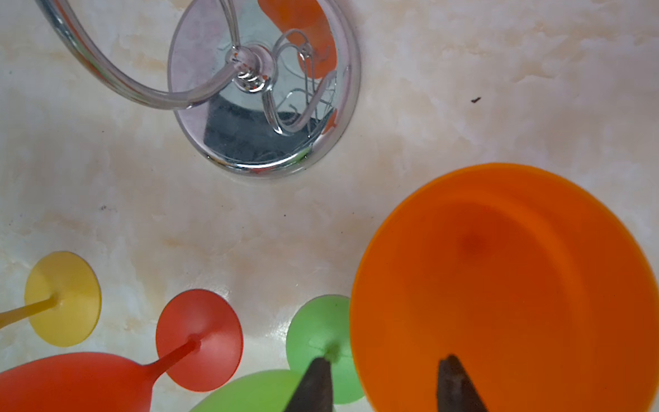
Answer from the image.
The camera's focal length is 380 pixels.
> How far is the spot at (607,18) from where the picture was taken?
about 21.7 centimetres
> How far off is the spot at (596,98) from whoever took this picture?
about 22.4 centimetres
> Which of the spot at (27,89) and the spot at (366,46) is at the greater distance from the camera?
the spot at (27,89)
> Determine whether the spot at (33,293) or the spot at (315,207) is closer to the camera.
the spot at (315,207)
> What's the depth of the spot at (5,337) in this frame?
about 38.3 centimetres
